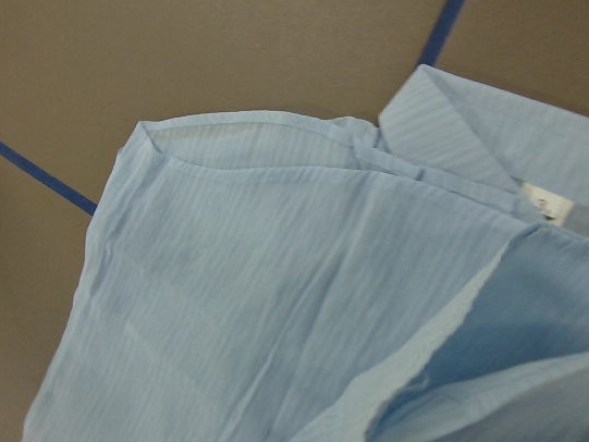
- Tell me the distance from the viewpoint to the spot at [426, 429]. In inches, please. Round it. Spell it out.
- nine inches
- Tell me the distance from the viewpoint to the spot at [85, 426]. In inches, please. Round it. Spell it out.
- fifteen inches
- Tell me the distance from the viewpoint to the spot at [50, 139]. In inches, please. Round it. Spell it out.
- sixteen inches
- Tell me the distance from the viewpoint to the spot at [301, 303]. In inches, please. Round it. Spell it out.
- twelve inches
- Tell me the distance from the viewpoint to the spot at [534, 219]. In inches, please. Round it. Spell it out.
- ten inches
